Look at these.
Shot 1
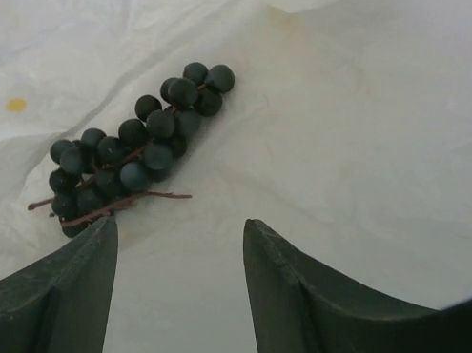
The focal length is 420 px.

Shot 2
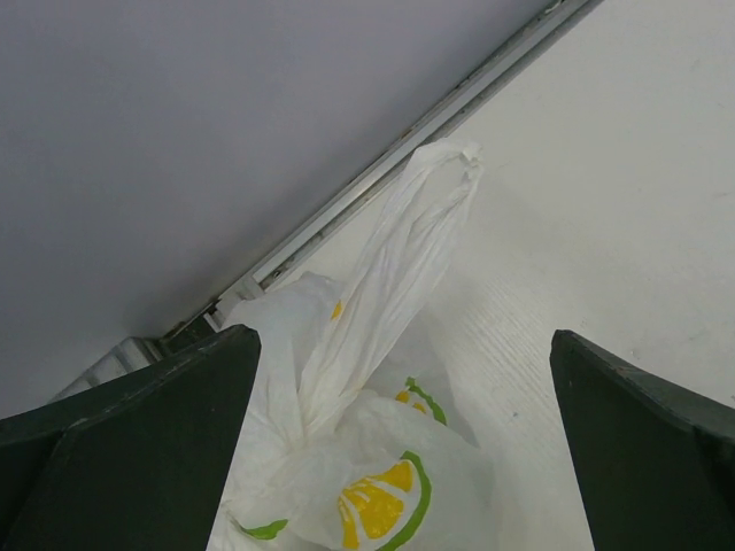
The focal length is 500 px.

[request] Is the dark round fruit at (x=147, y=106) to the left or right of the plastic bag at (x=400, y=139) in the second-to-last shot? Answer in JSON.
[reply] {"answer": "left"}
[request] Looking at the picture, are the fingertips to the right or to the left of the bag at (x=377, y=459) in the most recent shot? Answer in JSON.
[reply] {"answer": "right"}
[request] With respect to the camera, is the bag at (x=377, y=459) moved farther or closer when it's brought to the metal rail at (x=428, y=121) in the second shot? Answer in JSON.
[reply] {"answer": "farther"}
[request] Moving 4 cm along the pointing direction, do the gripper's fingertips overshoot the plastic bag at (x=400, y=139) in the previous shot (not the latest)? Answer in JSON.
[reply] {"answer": false}
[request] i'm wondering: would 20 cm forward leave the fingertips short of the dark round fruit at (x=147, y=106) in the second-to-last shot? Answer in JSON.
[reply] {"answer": false}
